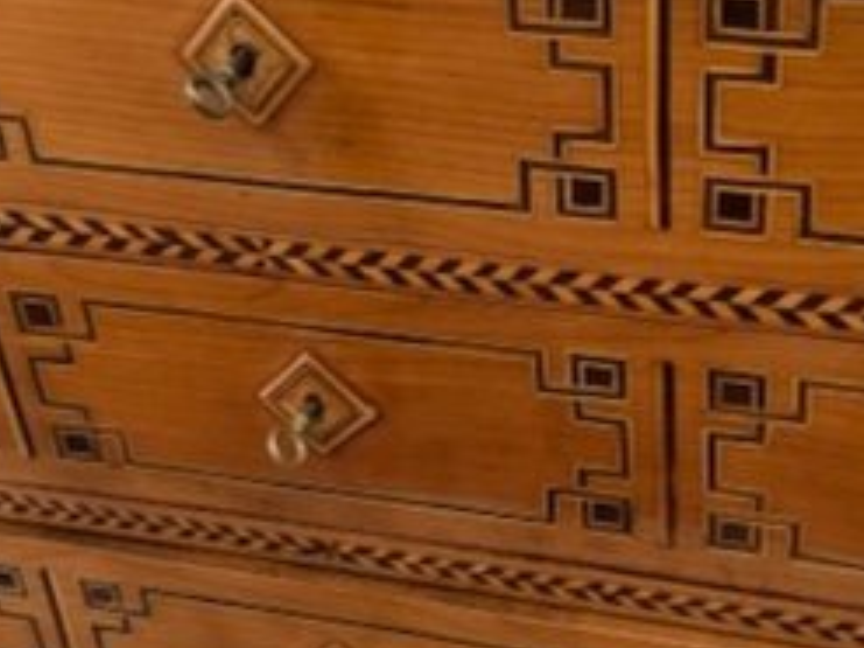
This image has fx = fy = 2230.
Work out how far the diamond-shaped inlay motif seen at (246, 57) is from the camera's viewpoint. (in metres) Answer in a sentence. Seen from the camera, the diamond-shaped inlay motif seen at (246, 57) lies at a depth of 0.990 meters.
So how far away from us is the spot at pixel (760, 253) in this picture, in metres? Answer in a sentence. The spot at pixel (760, 253) is at a depth of 0.985 meters.
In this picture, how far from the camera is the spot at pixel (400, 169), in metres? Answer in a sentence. The distance between the camera and the spot at pixel (400, 169) comes out to 1.009 meters.
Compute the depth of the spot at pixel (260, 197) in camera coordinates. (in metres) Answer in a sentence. The z-distance from the camera to the spot at pixel (260, 197) is 1.043 meters.
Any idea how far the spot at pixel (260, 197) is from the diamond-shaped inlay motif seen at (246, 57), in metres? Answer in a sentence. distance from the spot at pixel (260, 197) to the diamond-shaped inlay motif seen at (246, 57) is roughly 0.079 meters
